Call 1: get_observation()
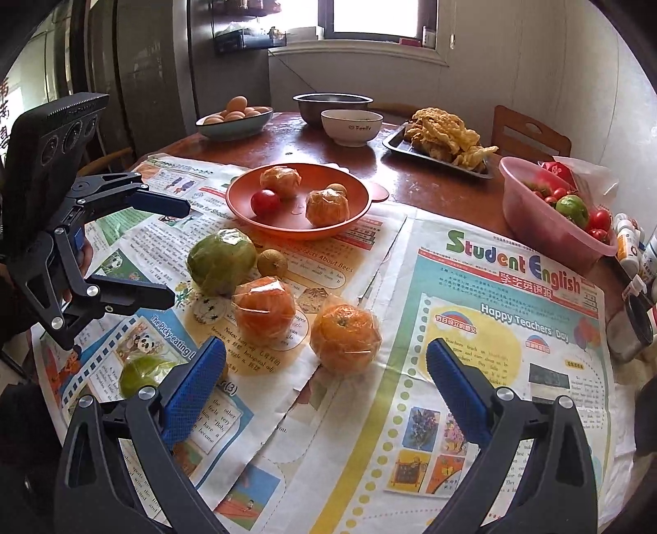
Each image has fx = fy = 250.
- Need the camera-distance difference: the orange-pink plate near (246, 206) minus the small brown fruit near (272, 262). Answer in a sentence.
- The depth offset of the orange-pink plate near (246, 206) relative to the small brown fruit near (272, 262) is 7.4 cm.
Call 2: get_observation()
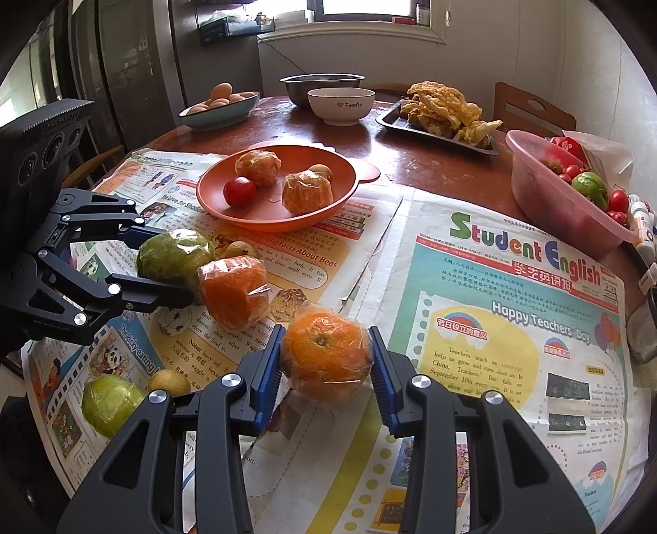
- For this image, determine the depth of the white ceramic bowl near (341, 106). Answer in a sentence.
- In this image, the depth of the white ceramic bowl near (341, 106) is roughly 32.5 cm.
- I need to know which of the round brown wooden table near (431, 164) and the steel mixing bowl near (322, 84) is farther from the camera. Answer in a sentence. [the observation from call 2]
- For the round brown wooden table near (431, 164) versus the steel mixing bowl near (322, 84), the deeper object is the steel mixing bowl.
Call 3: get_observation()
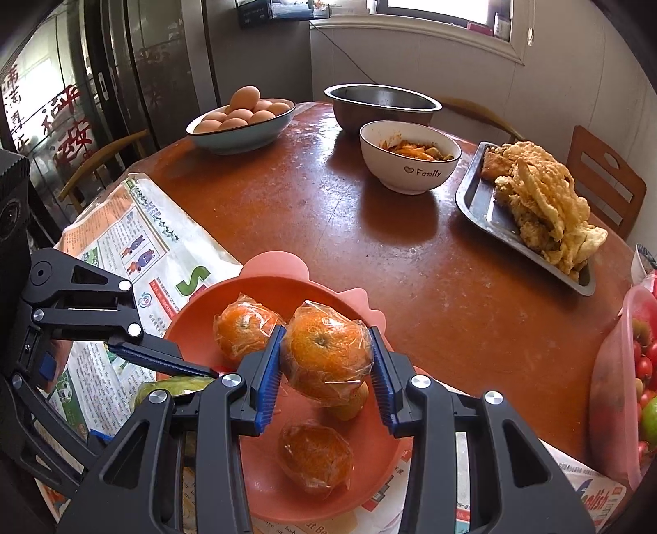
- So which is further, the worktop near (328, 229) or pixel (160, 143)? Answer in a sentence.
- Of the worktop near (328, 229) and pixel (160, 143), the camera is farther from pixel (160, 143).
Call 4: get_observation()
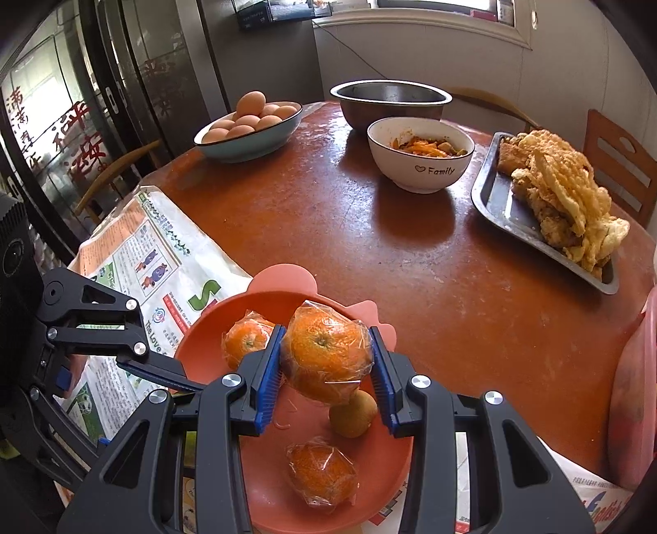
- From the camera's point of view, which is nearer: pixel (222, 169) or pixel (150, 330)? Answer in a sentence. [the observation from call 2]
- Of pixel (222, 169) and pixel (150, 330), the shallower in depth is pixel (150, 330).
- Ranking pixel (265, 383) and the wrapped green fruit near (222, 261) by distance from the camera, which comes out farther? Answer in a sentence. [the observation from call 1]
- Looking at pixel (265, 383) and the wrapped green fruit near (222, 261), the one further back is the wrapped green fruit near (222, 261).
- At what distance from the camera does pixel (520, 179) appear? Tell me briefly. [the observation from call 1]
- From the lens, pixel (520, 179) is about 27.7 cm away.
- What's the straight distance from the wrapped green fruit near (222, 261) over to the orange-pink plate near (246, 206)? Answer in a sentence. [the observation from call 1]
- The Euclidean distance from the wrapped green fruit near (222, 261) to the orange-pink plate near (246, 206) measures 11.7 cm.
